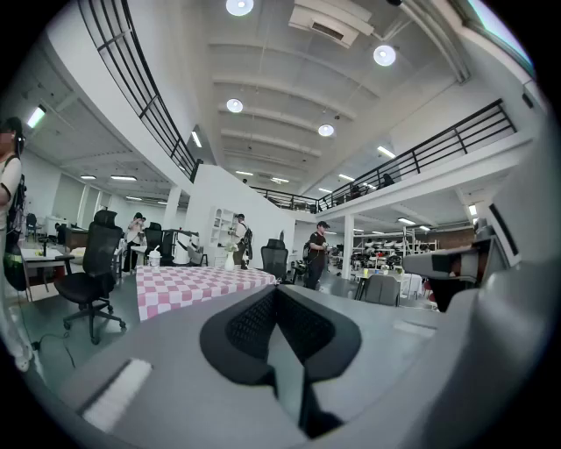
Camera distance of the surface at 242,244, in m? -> Approximately 3.5 meters
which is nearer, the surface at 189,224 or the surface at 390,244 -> The surface at 390,244
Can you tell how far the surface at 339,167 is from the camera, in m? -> Approximately 5.3 meters
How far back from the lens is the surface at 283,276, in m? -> Approximately 2.2 meters
